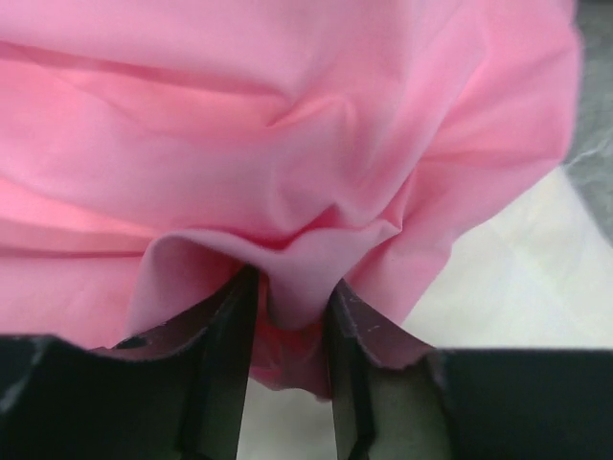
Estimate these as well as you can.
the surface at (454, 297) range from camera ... 9 inches.
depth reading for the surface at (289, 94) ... 6 inches.
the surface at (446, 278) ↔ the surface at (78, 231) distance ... 7 inches.
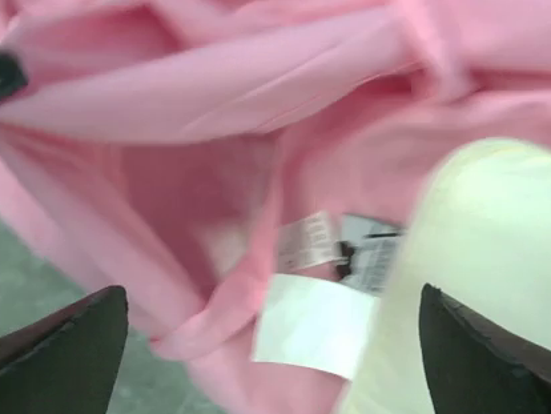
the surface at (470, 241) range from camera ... 9 inches.
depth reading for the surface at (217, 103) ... 10 inches.
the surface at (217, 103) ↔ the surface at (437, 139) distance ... 5 inches.
